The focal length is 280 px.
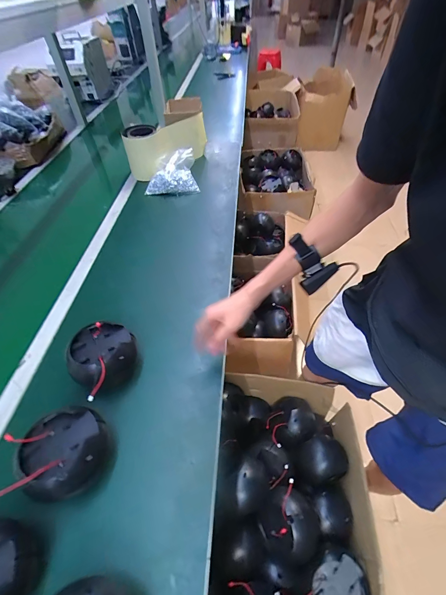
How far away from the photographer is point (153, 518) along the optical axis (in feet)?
1.421

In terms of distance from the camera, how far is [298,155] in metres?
1.642

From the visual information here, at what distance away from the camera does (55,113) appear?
136.2cm

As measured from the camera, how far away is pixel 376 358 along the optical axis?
1.684ft

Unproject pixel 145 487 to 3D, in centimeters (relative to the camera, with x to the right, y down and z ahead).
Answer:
(-12.4, 30.7, 45.5)

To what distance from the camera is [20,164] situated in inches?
44.01

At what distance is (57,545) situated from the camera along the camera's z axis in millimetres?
401

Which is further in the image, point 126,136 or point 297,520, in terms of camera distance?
point 126,136

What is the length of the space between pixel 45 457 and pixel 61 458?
23mm

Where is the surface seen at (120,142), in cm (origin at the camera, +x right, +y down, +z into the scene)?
(-62.5, -94.5, 171.7)

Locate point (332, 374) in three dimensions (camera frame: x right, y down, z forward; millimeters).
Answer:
(282, 199, 728)

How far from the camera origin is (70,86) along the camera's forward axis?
1553 millimetres

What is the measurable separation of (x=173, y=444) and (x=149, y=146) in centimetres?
97.7

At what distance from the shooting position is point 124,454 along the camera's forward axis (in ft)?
1.579

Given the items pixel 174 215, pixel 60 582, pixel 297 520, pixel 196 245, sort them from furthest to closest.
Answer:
1. pixel 174 215
2. pixel 196 245
3. pixel 297 520
4. pixel 60 582

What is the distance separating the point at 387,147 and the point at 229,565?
0.814 meters

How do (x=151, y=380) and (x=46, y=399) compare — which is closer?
(x=151, y=380)

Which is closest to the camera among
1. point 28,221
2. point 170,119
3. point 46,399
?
point 46,399

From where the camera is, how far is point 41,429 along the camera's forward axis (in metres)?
0.440

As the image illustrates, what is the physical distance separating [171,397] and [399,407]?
1.619 ft

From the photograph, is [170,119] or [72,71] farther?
[72,71]

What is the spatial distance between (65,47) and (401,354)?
6.474ft

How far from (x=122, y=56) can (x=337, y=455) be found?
2.878m
